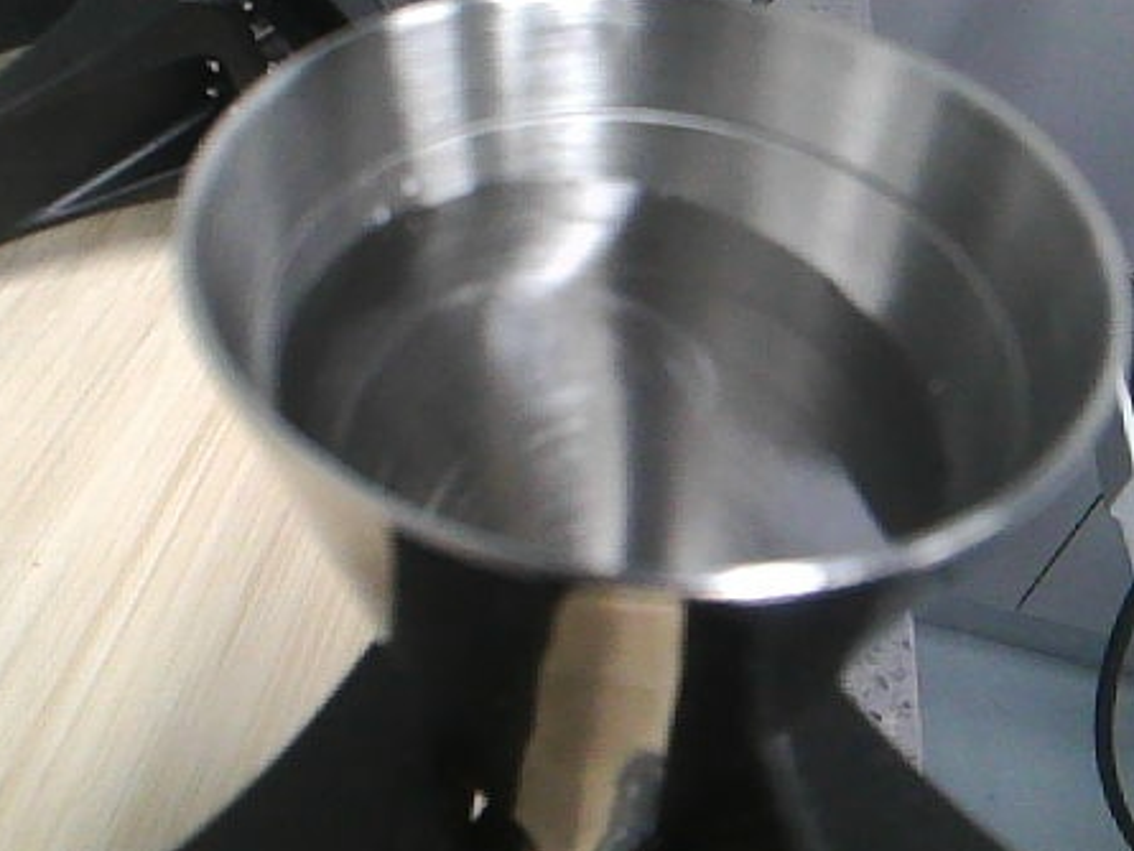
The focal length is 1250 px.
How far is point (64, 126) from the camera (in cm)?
23.2
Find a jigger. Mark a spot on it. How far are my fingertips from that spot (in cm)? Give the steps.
Where the fingertips would meet: pixel (583, 645), depth ≈ 11.6 cm
Jigger: pixel (651, 319), depth ≈ 12.0 cm
Forward = object depth - fingertip depth = 12.0 - 11.6 = 0.4 cm
Right of the fingertips ≈ 0.6 cm
Down from the fingertips ≈ -3.0 cm
Straight-line distance = √(forward² + right² + down²) = √(0.4² + 0.6² + (-3.0)²) = 3.1 cm
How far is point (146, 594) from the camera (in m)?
0.217
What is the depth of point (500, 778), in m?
0.081
